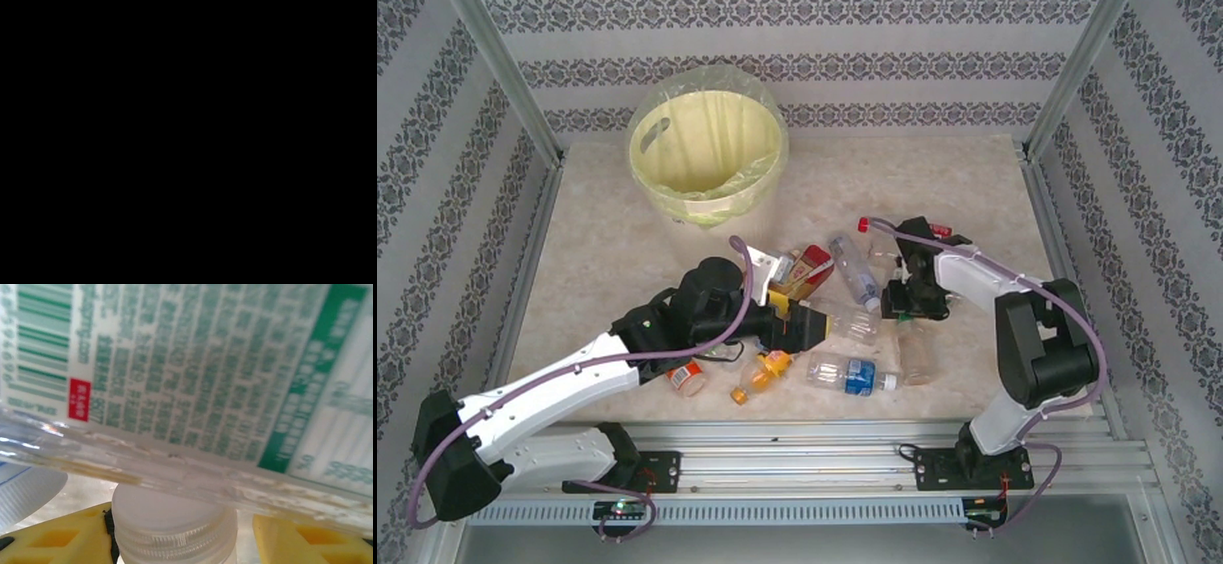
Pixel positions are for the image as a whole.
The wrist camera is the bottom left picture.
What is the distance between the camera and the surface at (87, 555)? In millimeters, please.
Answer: 64 mm.
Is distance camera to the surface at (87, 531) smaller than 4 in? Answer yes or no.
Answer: Yes.
